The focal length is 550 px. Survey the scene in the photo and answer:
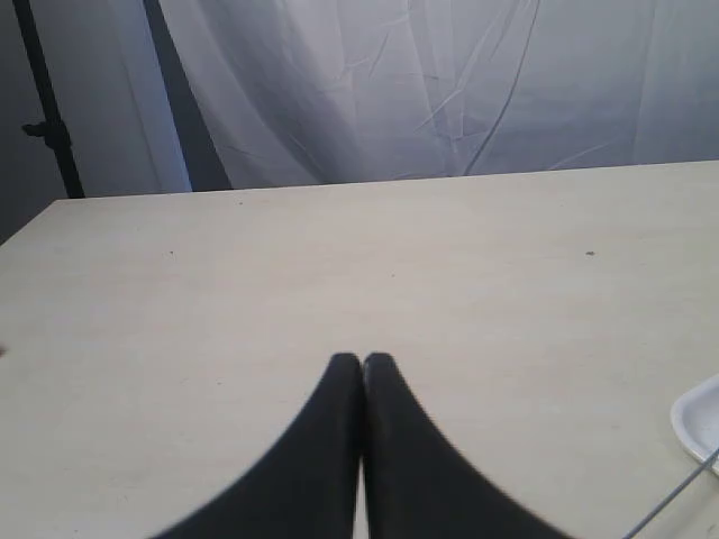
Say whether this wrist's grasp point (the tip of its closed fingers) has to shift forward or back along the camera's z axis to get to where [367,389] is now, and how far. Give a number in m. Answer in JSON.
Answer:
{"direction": "back", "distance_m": 0.022}

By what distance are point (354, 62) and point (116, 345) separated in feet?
1.735

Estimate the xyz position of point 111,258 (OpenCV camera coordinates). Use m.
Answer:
(-0.252, 0.015, 0.571)

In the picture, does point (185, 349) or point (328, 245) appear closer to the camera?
point (185, 349)

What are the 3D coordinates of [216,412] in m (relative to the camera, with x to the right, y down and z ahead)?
(-0.095, 0.113, 0.374)

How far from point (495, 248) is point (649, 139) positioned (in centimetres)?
42.6

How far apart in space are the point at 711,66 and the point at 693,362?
54.2cm

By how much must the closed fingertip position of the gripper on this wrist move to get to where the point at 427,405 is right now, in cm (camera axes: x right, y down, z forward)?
(4.4, 7.4, 24.5)

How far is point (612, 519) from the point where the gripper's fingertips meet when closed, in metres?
0.238

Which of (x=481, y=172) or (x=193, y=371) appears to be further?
(x=481, y=172)

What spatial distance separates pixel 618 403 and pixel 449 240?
23.4 centimetres

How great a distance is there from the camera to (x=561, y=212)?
582 mm

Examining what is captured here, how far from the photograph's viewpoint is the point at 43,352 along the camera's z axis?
44.6 cm

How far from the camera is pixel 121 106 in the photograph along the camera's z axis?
981 mm

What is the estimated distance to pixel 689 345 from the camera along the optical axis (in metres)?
0.392

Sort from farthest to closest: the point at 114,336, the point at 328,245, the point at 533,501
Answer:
1. the point at 328,245
2. the point at 114,336
3. the point at 533,501

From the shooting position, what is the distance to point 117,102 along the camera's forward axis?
3.206 feet

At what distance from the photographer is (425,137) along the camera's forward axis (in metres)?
0.846

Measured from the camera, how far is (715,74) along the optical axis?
74.8 centimetres

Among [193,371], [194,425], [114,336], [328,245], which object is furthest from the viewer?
[328,245]

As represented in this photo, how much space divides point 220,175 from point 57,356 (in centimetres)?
61.3

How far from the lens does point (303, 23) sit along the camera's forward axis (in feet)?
2.571

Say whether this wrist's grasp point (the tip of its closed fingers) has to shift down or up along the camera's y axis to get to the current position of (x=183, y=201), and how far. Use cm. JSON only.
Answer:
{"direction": "up", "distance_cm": 8.5}

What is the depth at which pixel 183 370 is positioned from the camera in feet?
1.357

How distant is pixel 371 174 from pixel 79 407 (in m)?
0.592

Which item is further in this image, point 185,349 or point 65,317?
point 65,317

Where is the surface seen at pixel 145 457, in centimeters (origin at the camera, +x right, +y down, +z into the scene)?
(-13.2, 13.2, 34.7)
